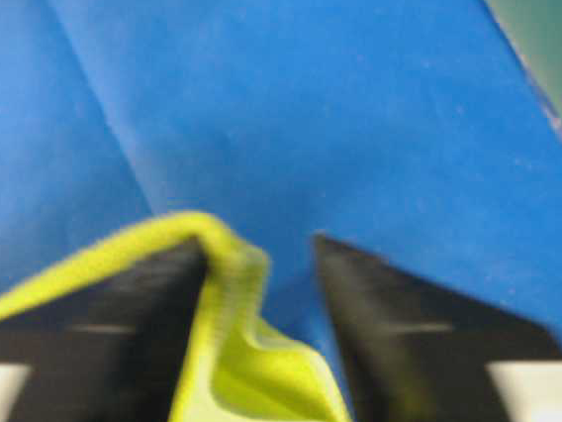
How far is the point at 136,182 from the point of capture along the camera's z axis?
10.37 inches

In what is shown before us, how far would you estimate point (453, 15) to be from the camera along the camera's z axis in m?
0.286

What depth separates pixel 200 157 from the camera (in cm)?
26.5

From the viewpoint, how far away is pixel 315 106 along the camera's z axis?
27.2cm

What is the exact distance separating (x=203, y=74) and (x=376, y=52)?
0.248 ft

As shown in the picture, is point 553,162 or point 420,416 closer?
point 420,416

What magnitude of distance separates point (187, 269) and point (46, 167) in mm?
174

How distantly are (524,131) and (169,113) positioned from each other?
149 mm

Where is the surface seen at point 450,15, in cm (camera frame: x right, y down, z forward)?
(7.5, -8.6, 28.6)

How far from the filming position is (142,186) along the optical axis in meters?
0.261

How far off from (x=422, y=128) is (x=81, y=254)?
14.7cm

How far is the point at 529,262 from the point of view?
0.824 feet

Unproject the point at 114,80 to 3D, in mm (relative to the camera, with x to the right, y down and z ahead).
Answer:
(-71, -56, 275)

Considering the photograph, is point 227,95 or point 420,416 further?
point 227,95

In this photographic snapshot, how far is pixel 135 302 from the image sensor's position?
0.094 metres

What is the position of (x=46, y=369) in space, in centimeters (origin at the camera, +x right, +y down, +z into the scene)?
(-2.7, 1.8, 7.4)

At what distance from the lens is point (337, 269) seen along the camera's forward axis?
0.375 ft

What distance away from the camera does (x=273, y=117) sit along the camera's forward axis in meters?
0.270

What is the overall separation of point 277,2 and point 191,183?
92 millimetres

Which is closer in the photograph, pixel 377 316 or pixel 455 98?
pixel 377 316

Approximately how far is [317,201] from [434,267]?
0.173 feet
